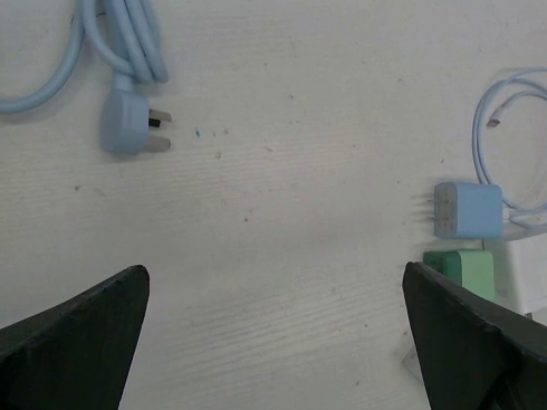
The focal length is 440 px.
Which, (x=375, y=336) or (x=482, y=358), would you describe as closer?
(x=482, y=358)

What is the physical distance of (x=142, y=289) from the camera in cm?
14.6

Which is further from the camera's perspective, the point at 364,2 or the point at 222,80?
the point at 364,2

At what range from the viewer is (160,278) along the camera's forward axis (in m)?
0.269

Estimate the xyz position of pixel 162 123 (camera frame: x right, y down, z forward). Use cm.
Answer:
(-6.9, -5.1, 27.4)

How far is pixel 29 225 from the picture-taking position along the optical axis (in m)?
0.251

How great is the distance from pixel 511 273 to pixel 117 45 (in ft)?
1.008

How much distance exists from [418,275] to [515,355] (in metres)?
0.056

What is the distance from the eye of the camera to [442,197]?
12.53 inches

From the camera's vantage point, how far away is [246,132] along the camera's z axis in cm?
28.9

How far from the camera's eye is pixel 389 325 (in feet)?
1.021

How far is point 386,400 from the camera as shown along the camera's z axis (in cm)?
30.8

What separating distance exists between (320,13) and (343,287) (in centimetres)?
19.6

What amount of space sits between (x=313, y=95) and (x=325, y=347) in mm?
175

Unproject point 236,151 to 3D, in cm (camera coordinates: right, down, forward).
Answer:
(-2.4, -3.5, 28.6)

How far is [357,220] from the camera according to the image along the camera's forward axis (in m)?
0.308

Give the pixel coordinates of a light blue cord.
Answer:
(121,126)

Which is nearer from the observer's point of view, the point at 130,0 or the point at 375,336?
the point at 130,0
